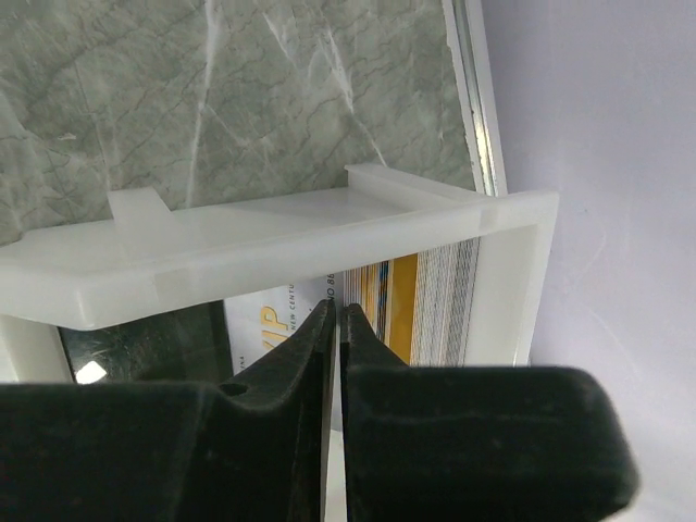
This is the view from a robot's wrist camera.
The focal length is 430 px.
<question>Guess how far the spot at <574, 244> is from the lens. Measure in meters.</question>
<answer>Around 0.278 meters.</answer>
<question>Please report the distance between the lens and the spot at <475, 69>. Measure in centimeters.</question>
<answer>Around 21.9 centimeters.</answer>
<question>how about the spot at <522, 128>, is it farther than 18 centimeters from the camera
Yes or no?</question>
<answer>Yes.</answer>
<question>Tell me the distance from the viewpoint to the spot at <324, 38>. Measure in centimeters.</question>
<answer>Around 16.3 centimeters.</answer>
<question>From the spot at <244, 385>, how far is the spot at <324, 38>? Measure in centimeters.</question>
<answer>Around 13.8 centimeters.</answer>
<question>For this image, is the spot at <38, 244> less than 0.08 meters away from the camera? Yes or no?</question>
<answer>No.</answer>
